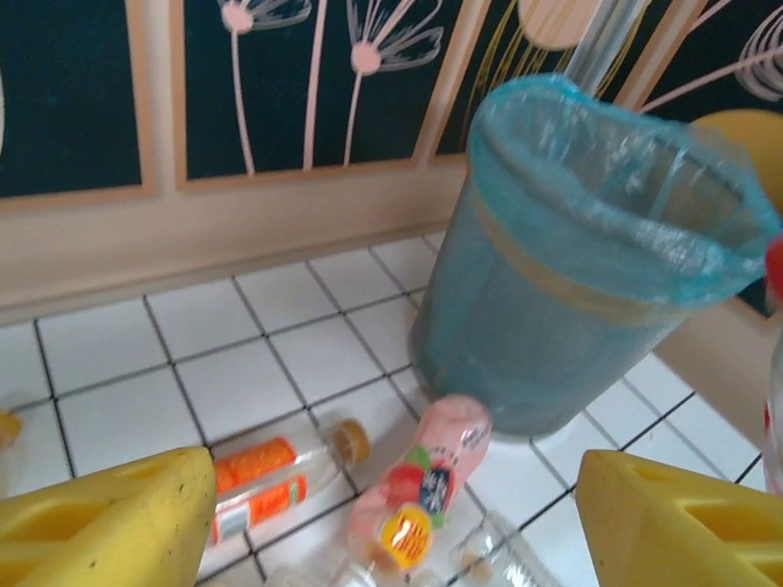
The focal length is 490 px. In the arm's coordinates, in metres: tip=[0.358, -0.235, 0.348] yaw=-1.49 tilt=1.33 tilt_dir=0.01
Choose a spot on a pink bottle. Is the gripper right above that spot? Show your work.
Pink bottle: pixel (422, 483)
Spot straight below the gripper: below the picture
Error right in the picture: about 0.101 m
Error up in the picture: about 0.145 m
Picture right, in the arm's axes = (cos(yaw), sin(yaw)) = (cos(-1.49), sin(-1.49)) = (0.081, -0.997)
Picture up, in the arm's axes = (-sin(yaw), cos(yaw)) = (0.997, 0.081)
Move = error right * picture right + error up * picture up = 0.101 * (0.081, -0.997) + 0.145 * (0.997, 0.081) = (0.153, -0.089) m
Goal = tip + move = (0.358, -0.235) + (0.153, -0.089) = (0.511, -0.324) m
Distance to move = sqrt(0.153^2 + (-0.089)^2) = 0.177 m
Lined up (within 0.02 m)? 0.177 >= 0.02, so no
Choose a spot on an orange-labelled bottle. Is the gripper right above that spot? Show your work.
Orange-labelled bottle: pixel (263, 483)
Spot straight below the gripper: below the picture
Error right in the picture: about -0.022 m
Error up in the picture: about 0.132 m
Picture right, in the arm's axes = (cos(yaw), sin(yaw)) = (cos(-1.49), sin(-1.49)) = (0.081, -0.997)
Picture up, in the arm's axes = (-sin(yaw), cos(yaw)) = (0.997, 0.081)
Move = error right * picture right + error up * picture up = -0.022 * (0.081, -0.997) + 0.132 * (0.997, 0.081) = (0.130, 0.033) m
Goal = tip + move = (0.358, -0.235) + (0.130, 0.033) = (0.488, -0.202) m
Distance to move = sqrt(0.130^2 + 0.033^2) = 0.134 m
Lined up (within 0.02 m)? 0.134 >= 0.02, so no
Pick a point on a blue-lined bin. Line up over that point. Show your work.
Blue-lined bin: pixel (587, 256)
Spot straight below the gripper: below the picture
Error right in the picture: about 0.154 m
Error up in the picture: about 0.211 m
Picture right, in the arm's axes = (cos(yaw), sin(yaw)) = (cos(-1.49), sin(-1.49)) = (0.081, -0.997)
Picture up, in the arm's axes = (-sin(yaw), cos(yaw)) = (0.997, 0.081)
Move = error right * picture right + error up * picture up = 0.154 * (0.081, -0.997) + 0.211 * (0.997, 0.081) = (0.223, -0.136) m
Goal = tip + move = (0.358, -0.235) + (0.223, -0.136) = (0.581, -0.371) m
Distance to move = sqrt(0.223^2 + (-0.136)^2) = 0.261 m
Lined up before moving (within 0.02 m)? 0.261 >= 0.02, so no
